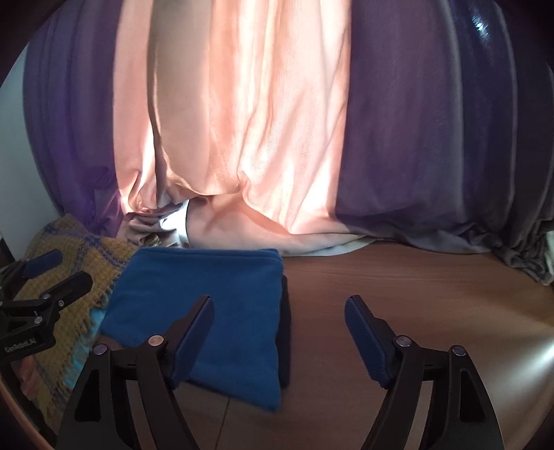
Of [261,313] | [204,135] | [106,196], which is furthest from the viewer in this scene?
[106,196]

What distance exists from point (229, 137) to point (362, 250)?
0.338m

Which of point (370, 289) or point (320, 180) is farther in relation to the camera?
point (320, 180)

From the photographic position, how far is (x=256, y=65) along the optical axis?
0.241 metres

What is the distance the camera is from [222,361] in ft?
0.548

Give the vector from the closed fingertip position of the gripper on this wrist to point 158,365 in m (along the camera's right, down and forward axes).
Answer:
(-0.044, 0.008, -0.074)

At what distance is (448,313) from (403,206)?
21.9cm

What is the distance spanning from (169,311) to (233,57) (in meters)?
0.361

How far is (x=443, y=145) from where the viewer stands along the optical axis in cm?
24.2

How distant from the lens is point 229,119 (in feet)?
0.975

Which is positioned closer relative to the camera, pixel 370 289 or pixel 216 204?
pixel 370 289

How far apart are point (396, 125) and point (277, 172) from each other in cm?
21.4

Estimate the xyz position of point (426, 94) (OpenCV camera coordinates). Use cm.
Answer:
(21.5, -21.1, 20.5)

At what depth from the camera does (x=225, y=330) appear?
0.632 feet

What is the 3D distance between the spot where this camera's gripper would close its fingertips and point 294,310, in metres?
0.208

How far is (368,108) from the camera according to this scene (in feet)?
0.955

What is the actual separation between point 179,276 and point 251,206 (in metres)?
0.209

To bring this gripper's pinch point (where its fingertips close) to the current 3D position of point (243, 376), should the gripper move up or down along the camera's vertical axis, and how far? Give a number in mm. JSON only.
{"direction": "down", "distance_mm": 86}

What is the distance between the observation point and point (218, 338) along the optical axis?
18.6 cm

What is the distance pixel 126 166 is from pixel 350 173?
0.458 meters

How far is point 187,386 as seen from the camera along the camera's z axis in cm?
21.5

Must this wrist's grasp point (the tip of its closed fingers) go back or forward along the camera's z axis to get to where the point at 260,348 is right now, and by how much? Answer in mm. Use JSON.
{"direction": "forward", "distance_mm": 54}

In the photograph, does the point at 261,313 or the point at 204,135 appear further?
the point at 204,135

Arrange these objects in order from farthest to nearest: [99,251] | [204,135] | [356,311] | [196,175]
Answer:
[99,251]
[196,175]
[204,135]
[356,311]

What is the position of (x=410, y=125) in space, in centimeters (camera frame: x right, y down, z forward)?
(20.3, -17.5, 25.5)

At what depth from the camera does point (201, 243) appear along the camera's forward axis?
40.1 centimetres

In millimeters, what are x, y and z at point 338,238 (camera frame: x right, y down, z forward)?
(119, 2, 427)
